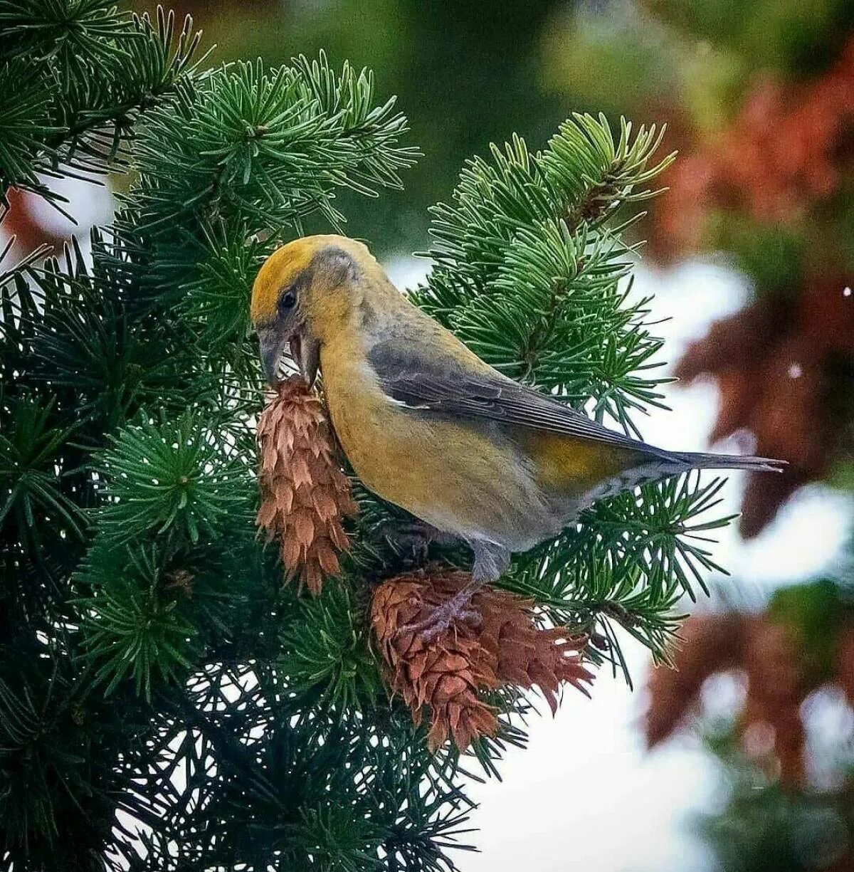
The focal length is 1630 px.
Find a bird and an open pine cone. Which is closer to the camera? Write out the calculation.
Bird: at (442, 413), depth ≈ 47.6 cm
Open pine cone: at (302, 485), depth ≈ 39.6 cm
Compare the depths: 39.6 < 47.6
Answer: open pine cone
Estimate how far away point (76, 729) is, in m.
0.421
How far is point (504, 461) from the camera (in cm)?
47.7
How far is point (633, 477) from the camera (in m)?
0.463
